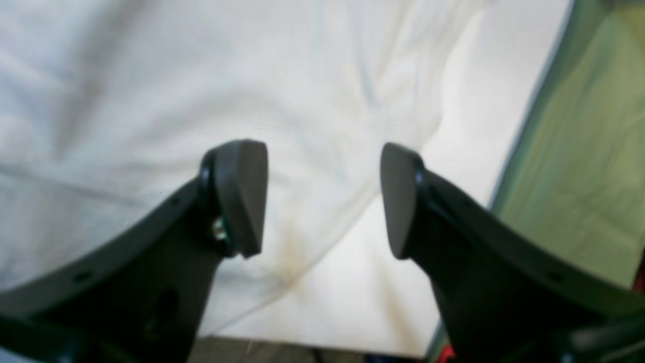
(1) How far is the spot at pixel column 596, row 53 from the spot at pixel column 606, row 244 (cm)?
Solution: 25.3 centimeters.
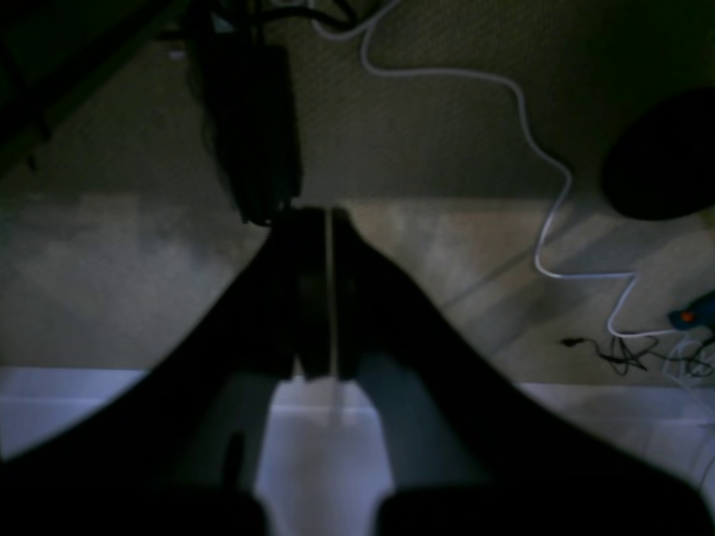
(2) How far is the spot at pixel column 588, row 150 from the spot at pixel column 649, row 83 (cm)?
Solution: 3.7 centimeters.
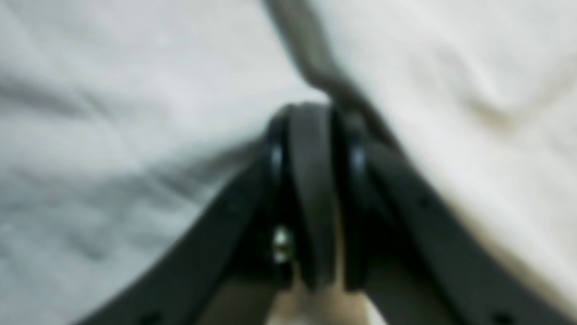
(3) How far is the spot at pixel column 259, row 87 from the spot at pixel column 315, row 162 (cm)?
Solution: 3.9 centimeters.
